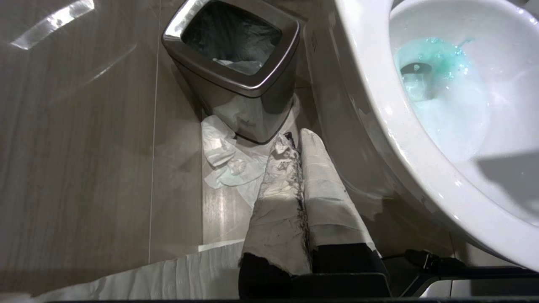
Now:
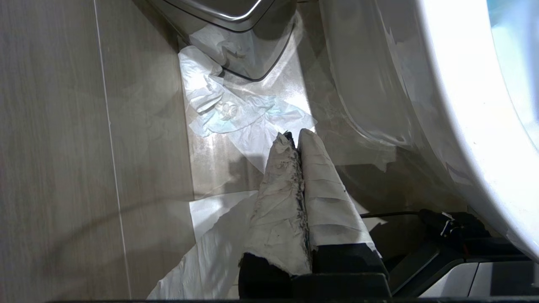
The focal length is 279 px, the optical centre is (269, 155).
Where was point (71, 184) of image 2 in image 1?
[125, 192]
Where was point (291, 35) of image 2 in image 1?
[290, 111]
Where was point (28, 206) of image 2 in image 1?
[102, 196]
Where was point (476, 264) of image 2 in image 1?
[450, 281]
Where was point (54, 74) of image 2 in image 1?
[129, 117]
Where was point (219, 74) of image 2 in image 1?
[232, 137]
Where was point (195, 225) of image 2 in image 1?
hidden
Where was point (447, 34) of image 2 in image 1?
[377, 87]
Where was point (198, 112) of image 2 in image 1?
[214, 166]
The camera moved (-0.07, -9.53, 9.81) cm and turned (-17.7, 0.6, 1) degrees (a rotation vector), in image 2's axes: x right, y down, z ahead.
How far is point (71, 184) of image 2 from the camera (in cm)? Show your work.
Same point in image 1: (125, 192)
Lens distortion: small
With the camera's turn undone = (125, 192) rotated by (17.7, -0.6, -1) degrees = (120, 108)
Disparity in y = 108 - 184 = -76 px
Pixels from centre = 108 - 155 = -47 px
Depth = (focal length * move down - pixels from centre * move ahead) / disparity = (279 * (-9.53) - (-47) * 9.81) / (-76) = (-2658.87 - (-461.07)) / (-76) = -2197.8 / (-76) = 28.9 cm
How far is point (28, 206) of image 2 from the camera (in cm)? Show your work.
Same point in image 1: (102, 196)
Lens distortion: small
With the camera's turn undone = (102, 196) rotated by (17.7, -0.6, -1) degrees = (98, 112)
Disparity in y = 112 - 206 = -94 px
Pixels from centre = 112 - 155 = -43 px
Depth = (focal length * move down - pixels from centre * move ahead) / disparity = (279 * (-9.53) - (-43) * 9.81) / (-94) = (-2658.87 - (-421.83)) / (-94) = -2237.04 / (-94) = 23.8 cm
